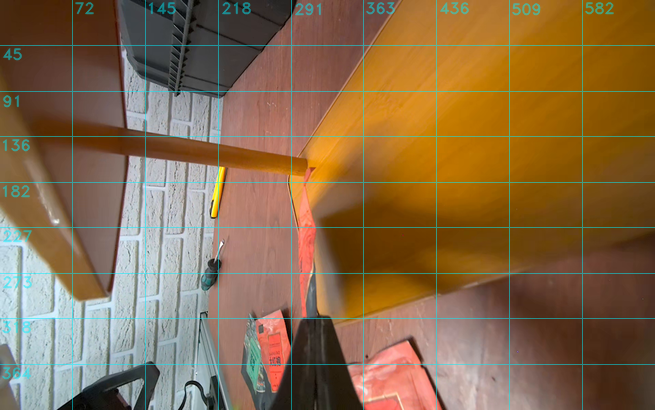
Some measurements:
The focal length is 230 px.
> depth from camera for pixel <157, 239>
Roughly 59.0 cm.
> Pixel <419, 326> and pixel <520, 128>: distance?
Roughly 9.3 cm.
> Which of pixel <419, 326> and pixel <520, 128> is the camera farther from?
Pixel <419, 326>.
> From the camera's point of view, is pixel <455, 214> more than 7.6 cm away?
Yes.
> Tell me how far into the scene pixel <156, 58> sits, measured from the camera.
Roughly 39.7 cm.
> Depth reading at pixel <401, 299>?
Roughly 12.1 cm.
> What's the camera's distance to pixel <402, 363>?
Roughly 12.4 cm.
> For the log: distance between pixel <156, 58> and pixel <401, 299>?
Roughly 50.7 cm.
